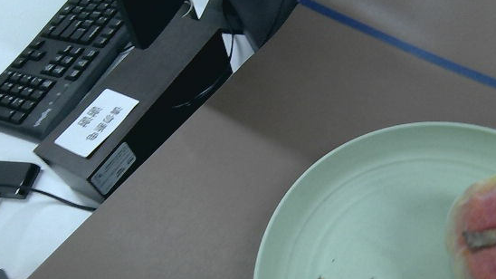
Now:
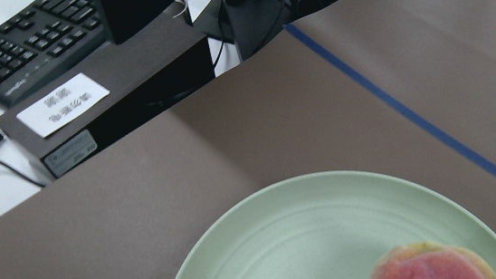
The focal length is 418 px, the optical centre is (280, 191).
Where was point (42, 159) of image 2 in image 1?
[89, 179]
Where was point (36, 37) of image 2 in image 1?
[51, 65]
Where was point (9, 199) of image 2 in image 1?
[62, 224]
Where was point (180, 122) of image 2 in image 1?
[218, 114]
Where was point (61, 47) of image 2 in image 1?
[77, 70]
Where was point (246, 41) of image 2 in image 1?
[257, 26]
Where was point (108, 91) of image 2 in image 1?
[137, 101]
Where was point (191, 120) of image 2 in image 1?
[227, 110]
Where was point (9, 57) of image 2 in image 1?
[30, 89]
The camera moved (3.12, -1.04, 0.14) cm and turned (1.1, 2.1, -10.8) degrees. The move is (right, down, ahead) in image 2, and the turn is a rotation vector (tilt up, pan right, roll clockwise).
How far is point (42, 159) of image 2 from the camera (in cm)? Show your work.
In image 1: (89, 179)
Lens distortion: small
Corrected for the turn = (89, 179) rotated by (-1.1, -2.1, 10.8) degrees = (75, 149)
Shift in x = 75 − 42 = 33 px
Pixels from centre = 75 − 280 = -205 px
Depth = (focal length × move right − pixels from centre × move ahead) ÷ shift = (418 × 3.12 − (-205) × 0.14) ÷ 33 = (1304.16 − (-28.7)) ÷ 33 = 1332.86 ÷ 33 = 40.4 cm
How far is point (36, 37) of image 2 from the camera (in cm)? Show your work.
In image 1: (51, 65)
Lens distortion: small
Corrected for the turn = (51, 65) rotated by (-1.1, -2.1, 10.8) degrees = (60, 29)
Shift in x = 60 − 36 = 24 px
Pixels from centre = 60 − 280 = -220 px
Depth = (focal length × move right − pixels from centre × move ahead) ÷ shift = (418 × 3.12 − (-220) × 0.14) ÷ 24 = (1304.16 − (-30.8)) ÷ 24 = 1334.96 ÷ 24 = 55.6 cm
